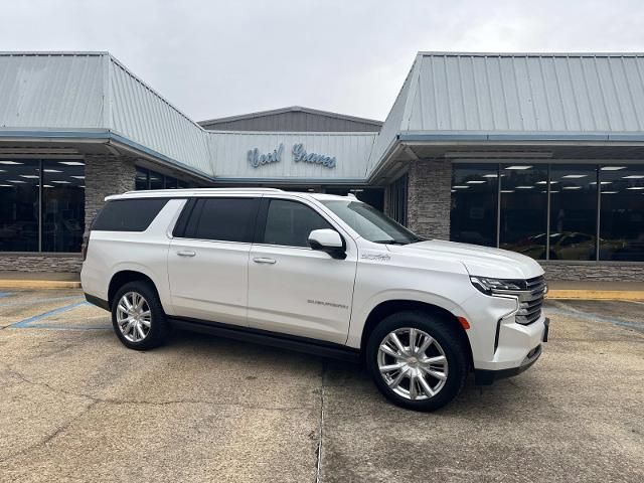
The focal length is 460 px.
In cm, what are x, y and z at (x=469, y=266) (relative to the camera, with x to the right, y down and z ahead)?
(124, 21, 385)

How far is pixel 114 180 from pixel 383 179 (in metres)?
9.03

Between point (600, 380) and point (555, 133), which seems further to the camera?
point (555, 133)

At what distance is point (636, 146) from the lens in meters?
10.1

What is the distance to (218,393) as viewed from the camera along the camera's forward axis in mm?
4262

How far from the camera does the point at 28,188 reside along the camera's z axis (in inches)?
478

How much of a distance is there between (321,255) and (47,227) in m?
10.7

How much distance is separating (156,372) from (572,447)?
3.86 m

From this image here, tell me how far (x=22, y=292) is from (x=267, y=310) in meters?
7.96

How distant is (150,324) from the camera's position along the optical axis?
544cm

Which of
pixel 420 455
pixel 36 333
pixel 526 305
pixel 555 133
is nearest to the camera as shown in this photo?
pixel 420 455

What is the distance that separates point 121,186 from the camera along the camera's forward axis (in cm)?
1190

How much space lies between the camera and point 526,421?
3.83 m

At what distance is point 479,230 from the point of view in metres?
11.8

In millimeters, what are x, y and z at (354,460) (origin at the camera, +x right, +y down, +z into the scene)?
(225, 1504, 3148)

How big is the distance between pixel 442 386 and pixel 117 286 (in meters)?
4.21

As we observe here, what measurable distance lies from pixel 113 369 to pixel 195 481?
2486 mm

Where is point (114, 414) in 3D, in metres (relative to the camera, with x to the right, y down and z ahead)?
(-1.73, 1.43, 3.81)

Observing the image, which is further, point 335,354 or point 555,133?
point 555,133

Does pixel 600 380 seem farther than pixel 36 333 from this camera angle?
No

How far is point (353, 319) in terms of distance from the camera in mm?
4203

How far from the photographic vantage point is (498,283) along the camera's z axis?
3.77m

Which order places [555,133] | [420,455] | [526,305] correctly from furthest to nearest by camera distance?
[555,133], [526,305], [420,455]
